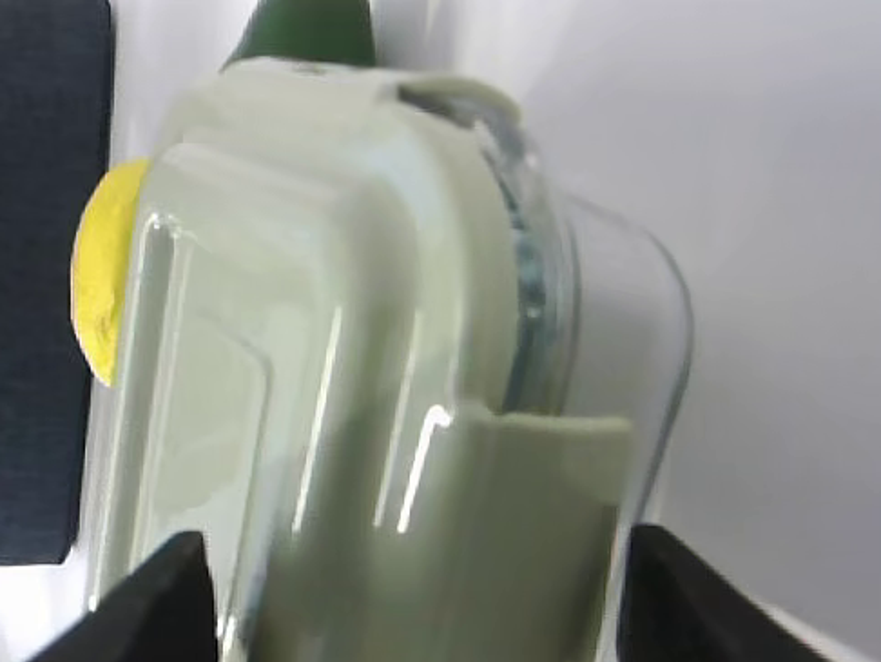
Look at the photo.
side shift to align with the lemon located at (107, 272) (m; count right as positive) = -0.08
range to the lunch box located at (379, 508) from gripper tips (m) = 0.02
lens-to-lemon located at (107, 272) distance (m) = 0.23
